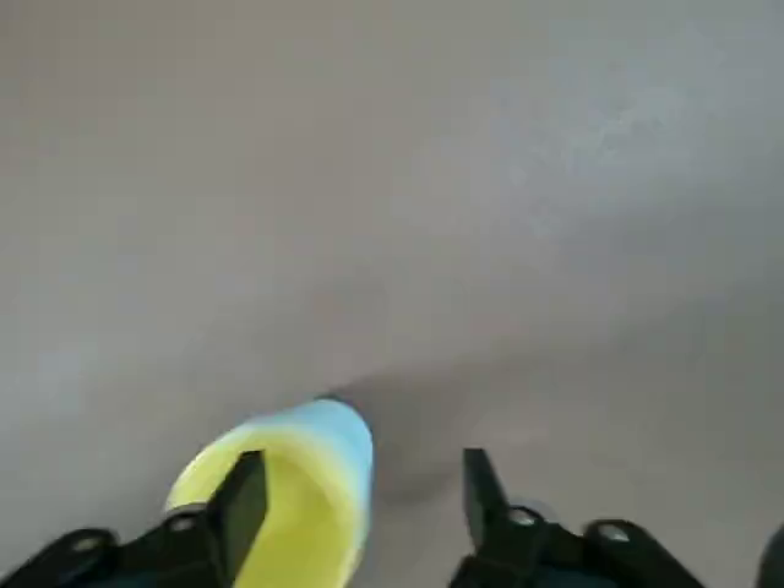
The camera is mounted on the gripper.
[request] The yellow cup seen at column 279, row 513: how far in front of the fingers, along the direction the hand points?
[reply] 1.3 centimetres
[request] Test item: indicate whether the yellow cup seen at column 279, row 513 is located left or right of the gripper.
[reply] left
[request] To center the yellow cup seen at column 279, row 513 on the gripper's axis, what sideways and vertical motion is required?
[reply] 3.3 centimetres left, 2.6 centimetres down
